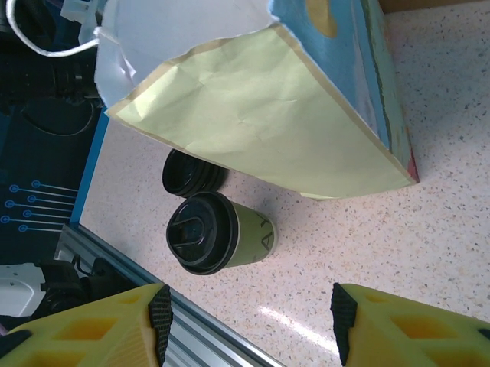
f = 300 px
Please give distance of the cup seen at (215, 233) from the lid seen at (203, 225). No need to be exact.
About 2 cm.
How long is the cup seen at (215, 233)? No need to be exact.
About 12 cm.
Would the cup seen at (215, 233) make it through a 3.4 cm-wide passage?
No.
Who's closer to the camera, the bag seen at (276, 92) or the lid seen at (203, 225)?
The bag.
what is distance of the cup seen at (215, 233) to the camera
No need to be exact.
About 29 cm.
